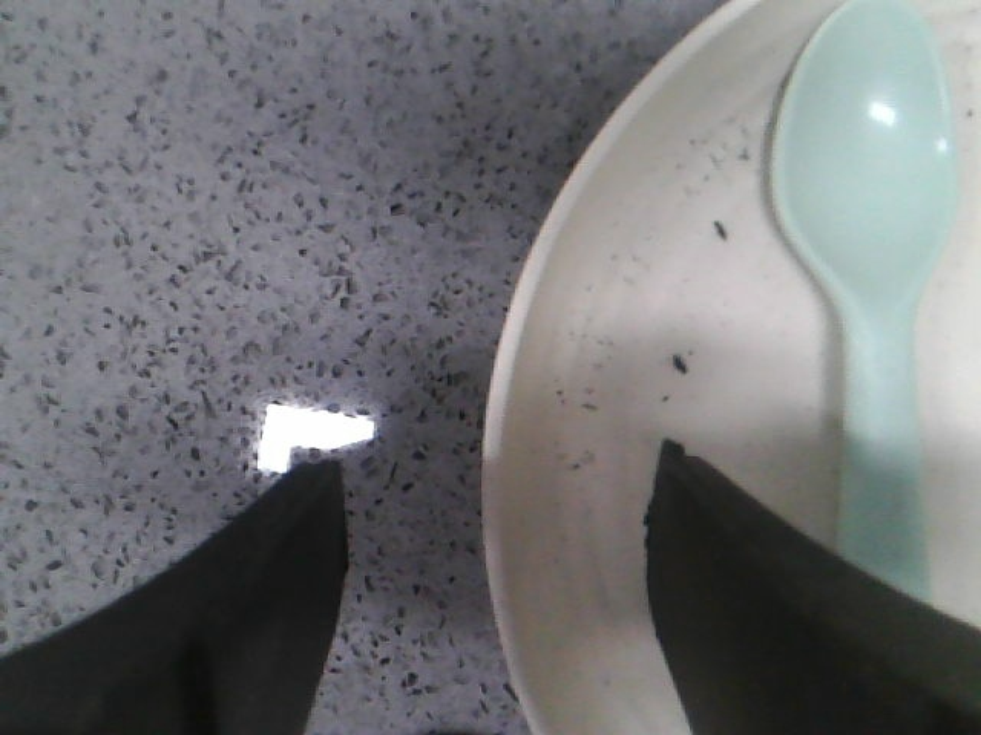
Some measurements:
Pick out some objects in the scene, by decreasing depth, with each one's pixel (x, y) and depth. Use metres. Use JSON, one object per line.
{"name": "white bowl", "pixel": [659, 296], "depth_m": 0.149}
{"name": "light green spoon", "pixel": [863, 173], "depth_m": 0.141}

